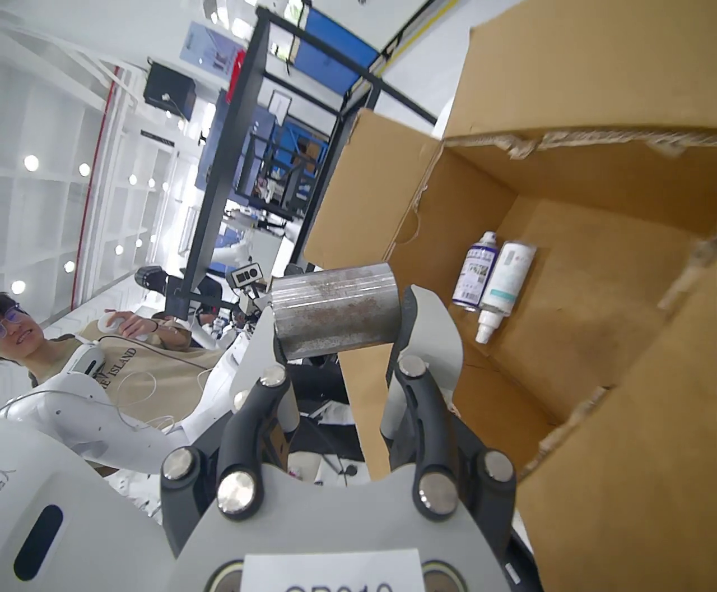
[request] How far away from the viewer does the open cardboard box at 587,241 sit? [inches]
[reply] 11.4 in
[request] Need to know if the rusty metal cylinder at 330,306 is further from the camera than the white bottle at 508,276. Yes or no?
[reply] no
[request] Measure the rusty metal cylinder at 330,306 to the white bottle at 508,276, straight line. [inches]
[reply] 12.5 in
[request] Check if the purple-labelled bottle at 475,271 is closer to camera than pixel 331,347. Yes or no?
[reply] no
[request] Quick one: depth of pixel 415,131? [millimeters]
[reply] 351 mm
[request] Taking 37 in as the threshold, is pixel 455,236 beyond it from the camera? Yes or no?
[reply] no
